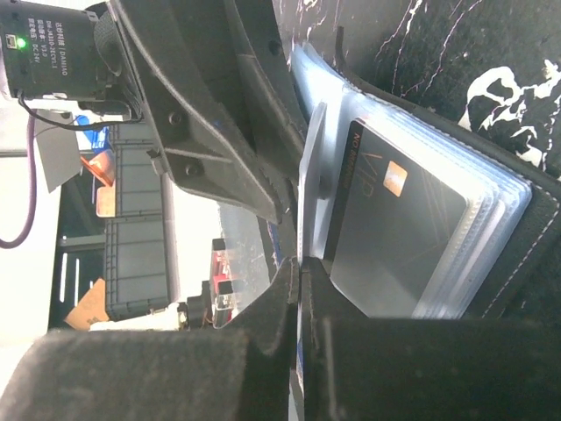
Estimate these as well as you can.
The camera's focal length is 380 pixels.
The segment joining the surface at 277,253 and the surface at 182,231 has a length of 215.3 centimeters.
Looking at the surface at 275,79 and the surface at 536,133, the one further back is the surface at 275,79.
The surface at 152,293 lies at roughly 227.6 centimeters from the camera.
